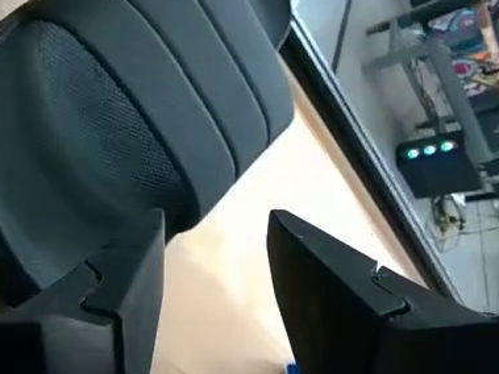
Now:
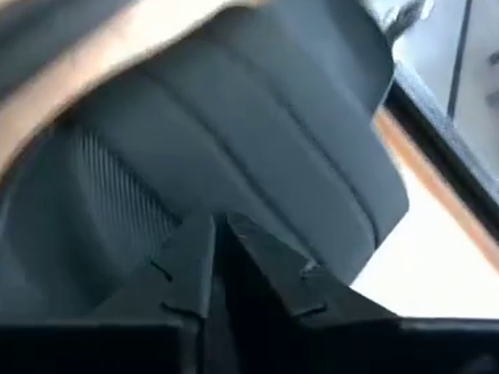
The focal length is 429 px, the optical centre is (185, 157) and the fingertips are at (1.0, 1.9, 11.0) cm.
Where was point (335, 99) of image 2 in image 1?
[249, 24]
